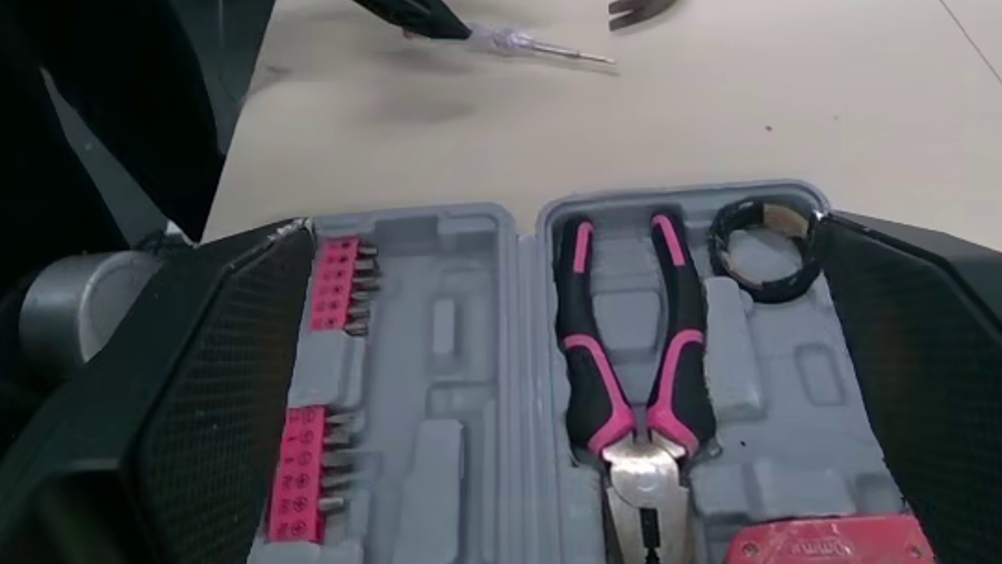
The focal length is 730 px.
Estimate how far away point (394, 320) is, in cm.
29.3
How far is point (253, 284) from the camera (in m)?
0.08
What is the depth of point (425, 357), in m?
0.28
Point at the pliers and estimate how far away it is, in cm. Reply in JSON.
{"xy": [648, 509], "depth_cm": 22.6}
